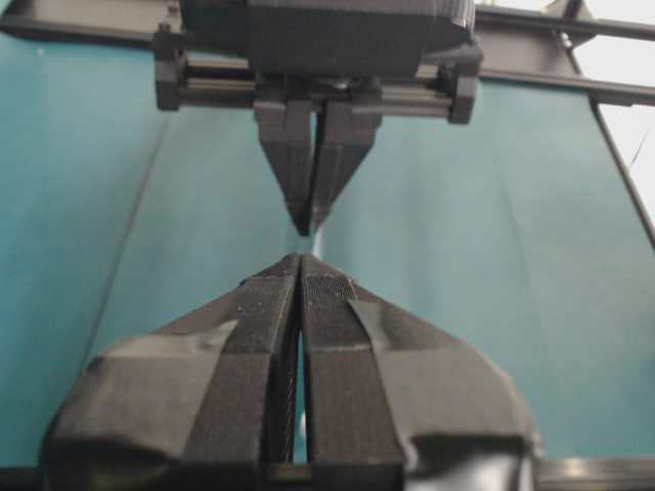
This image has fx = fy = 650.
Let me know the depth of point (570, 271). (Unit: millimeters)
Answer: 533 millimetres
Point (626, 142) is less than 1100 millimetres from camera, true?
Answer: yep
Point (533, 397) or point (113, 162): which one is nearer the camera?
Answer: point (533, 397)
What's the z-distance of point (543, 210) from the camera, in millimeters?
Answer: 582 millimetres
